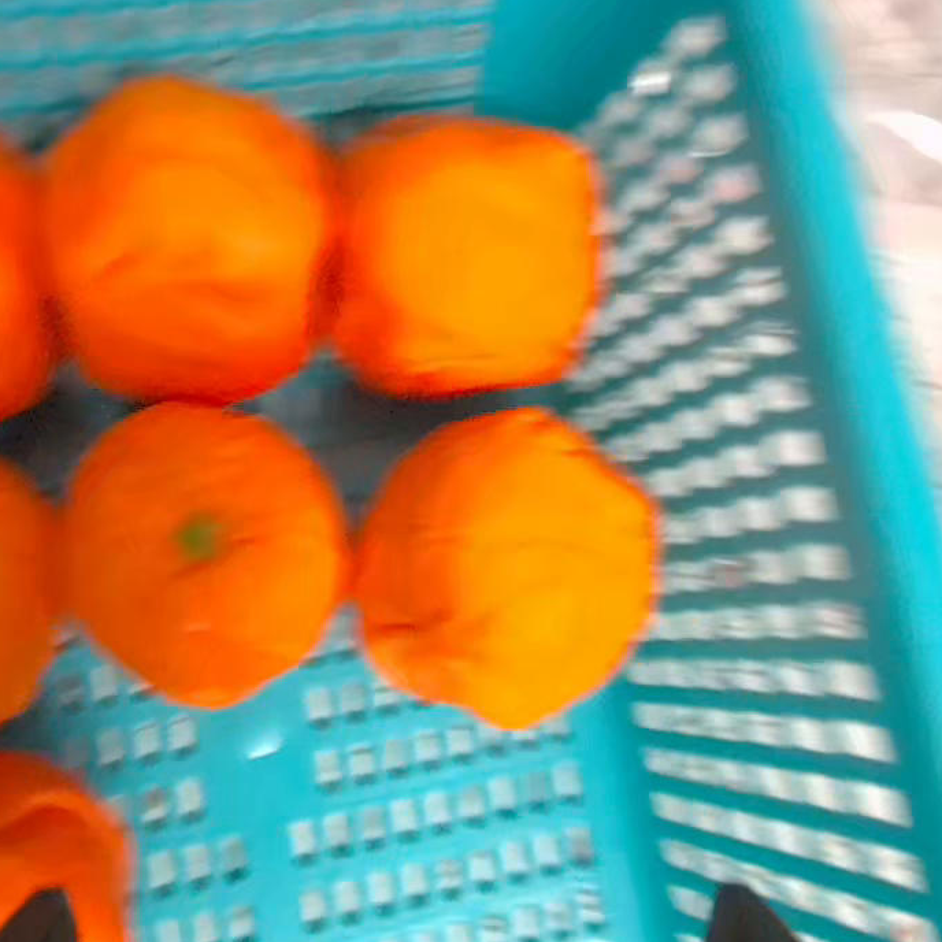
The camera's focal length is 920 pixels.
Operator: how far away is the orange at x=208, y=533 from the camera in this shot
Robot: It's 19.8 cm away.
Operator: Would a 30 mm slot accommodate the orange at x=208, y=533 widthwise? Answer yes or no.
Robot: no
